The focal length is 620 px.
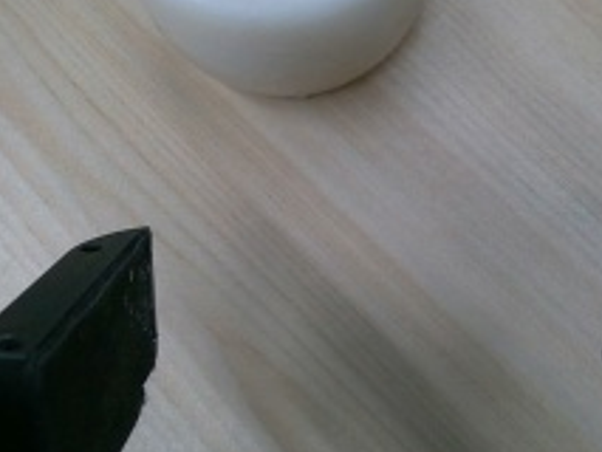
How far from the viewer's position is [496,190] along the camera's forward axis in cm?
13.9

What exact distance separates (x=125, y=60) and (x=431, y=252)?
0.286 feet

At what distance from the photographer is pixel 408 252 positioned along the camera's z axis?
13.9 centimetres

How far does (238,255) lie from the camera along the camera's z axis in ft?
0.465

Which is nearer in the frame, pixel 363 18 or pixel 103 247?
pixel 103 247

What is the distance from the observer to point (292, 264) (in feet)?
0.461

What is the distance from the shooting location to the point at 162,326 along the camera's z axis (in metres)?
0.141

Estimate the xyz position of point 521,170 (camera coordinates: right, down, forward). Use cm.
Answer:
(5.1, -1.3, 14.0)

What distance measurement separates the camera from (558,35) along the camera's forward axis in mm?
144

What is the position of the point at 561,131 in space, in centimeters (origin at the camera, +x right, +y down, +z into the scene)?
(6.1, -2.2, 14.0)

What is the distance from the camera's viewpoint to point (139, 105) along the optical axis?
0.491 ft

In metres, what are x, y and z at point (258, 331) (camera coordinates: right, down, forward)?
(-0.009, 0.024, 0.139)

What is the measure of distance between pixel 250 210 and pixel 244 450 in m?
0.053

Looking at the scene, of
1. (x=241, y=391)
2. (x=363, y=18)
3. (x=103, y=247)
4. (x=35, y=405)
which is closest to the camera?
(x=35, y=405)

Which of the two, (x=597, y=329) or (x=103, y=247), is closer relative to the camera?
(x=103, y=247)

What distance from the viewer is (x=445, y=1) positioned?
148 mm

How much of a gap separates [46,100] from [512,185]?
0.114 meters

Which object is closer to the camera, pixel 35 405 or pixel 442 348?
pixel 35 405

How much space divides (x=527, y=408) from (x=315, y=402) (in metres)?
0.046

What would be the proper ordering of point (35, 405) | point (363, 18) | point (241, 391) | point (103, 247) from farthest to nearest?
point (241, 391)
point (363, 18)
point (103, 247)
point (35, 405)

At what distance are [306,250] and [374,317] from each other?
0.022m

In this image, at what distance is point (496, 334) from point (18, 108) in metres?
0.125

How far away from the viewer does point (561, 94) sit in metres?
0.142
